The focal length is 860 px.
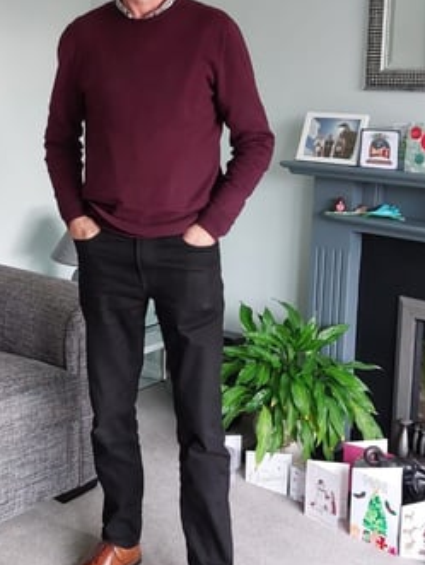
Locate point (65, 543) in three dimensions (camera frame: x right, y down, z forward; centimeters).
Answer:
(-41, 72, 244)

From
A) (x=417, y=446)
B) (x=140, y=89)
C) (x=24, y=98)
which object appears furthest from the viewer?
(x=24, y=98)

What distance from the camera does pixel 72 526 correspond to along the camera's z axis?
8.27 feet

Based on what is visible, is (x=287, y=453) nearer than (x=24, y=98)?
Yes

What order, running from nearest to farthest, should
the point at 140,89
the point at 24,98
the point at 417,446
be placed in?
the point at 140,89
the point at 417,446
the point at 24,98

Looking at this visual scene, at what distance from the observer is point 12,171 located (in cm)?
356

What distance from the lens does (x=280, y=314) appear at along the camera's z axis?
3378 mm

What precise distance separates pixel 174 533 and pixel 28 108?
1.91 metres

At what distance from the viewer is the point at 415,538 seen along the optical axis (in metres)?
2.49

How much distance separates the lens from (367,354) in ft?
10.2

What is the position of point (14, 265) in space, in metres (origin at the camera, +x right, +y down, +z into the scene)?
(-0.85, -0.07, 3.65)

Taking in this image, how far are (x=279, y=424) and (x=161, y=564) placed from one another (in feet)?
2.02

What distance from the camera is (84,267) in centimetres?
205

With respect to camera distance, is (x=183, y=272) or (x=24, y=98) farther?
(x=24, y=98)

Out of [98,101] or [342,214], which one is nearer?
[98,101]

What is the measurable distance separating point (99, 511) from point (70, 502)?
0.11 m

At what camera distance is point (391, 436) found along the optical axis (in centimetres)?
306

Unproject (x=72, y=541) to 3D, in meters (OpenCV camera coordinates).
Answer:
(-0.39, 0.71, 2.45)

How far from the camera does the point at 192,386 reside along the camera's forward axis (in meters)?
2.02

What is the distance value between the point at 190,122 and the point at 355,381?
124cm

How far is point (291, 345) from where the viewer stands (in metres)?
2.88

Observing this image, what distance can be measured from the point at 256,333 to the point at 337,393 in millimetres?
320

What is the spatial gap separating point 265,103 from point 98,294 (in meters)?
1.46
